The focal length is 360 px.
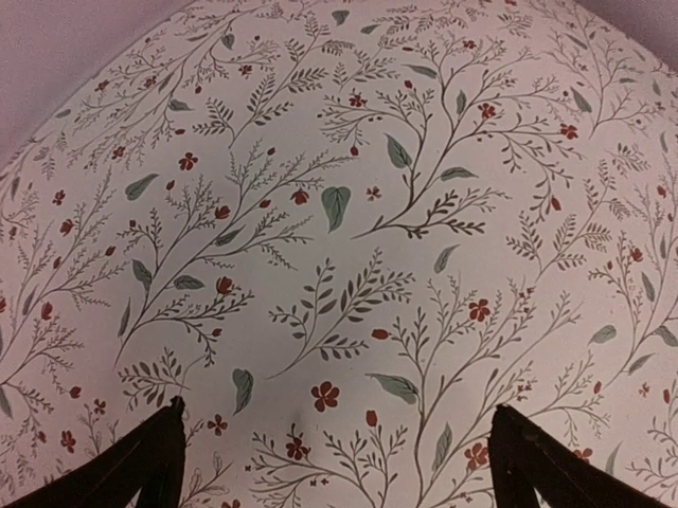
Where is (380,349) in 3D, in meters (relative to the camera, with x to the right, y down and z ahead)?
(0.026, 0.058, 0.202)

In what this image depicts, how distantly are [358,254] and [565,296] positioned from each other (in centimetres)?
14.0

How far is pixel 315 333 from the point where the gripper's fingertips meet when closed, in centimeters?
11.5

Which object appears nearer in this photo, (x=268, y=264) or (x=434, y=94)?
(x=268, y=264)

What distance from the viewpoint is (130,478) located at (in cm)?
6.2

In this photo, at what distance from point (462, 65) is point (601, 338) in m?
0.250

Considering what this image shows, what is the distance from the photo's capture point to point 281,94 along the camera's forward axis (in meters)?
0.280

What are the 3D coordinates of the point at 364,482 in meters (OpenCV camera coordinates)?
(0.016, 0.131, 0.174)

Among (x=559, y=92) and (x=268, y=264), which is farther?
(x=559, y=92)

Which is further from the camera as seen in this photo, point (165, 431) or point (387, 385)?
point (387, 385)

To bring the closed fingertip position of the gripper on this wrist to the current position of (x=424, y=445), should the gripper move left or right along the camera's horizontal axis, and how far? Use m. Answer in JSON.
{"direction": "right", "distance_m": 0.050}

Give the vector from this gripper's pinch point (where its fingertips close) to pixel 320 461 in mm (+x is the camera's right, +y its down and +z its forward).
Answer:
(-9, 68, 86)

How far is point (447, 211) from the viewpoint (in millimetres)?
230

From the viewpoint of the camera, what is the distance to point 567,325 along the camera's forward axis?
0.641ft

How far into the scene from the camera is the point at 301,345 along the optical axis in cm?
20.6

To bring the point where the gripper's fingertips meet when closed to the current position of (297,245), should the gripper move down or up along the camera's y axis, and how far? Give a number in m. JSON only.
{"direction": "up", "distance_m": 0.054}

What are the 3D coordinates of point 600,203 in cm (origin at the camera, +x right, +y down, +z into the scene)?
(20.2, -3.5, 22.4)

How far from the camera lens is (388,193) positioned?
238 mm

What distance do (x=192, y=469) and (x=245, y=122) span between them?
25.4cm

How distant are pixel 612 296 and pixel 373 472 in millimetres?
195

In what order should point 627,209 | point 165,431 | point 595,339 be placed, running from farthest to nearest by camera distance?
point 627,209
point 595,339
point 165,431

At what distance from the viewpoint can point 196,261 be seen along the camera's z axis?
0.757 ft

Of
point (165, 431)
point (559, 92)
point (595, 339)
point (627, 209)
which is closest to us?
point (165, 431)

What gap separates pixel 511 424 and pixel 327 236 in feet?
0.549

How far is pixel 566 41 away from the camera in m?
0.295

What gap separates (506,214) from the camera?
226 mm

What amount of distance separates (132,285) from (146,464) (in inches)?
7.37
